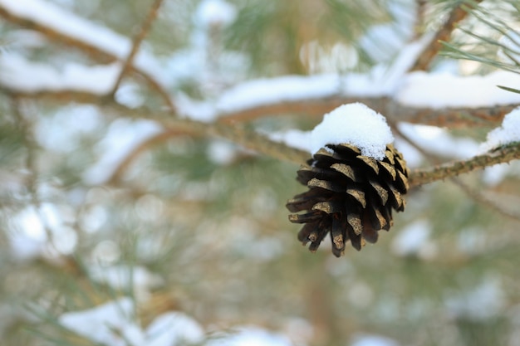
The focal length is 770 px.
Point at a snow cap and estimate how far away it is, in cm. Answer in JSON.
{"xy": [353, 130], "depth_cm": 27.5}
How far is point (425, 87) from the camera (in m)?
0.337
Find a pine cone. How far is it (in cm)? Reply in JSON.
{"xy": [348, 196], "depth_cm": 27.2}
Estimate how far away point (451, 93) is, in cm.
32.1
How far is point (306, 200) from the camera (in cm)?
27.4
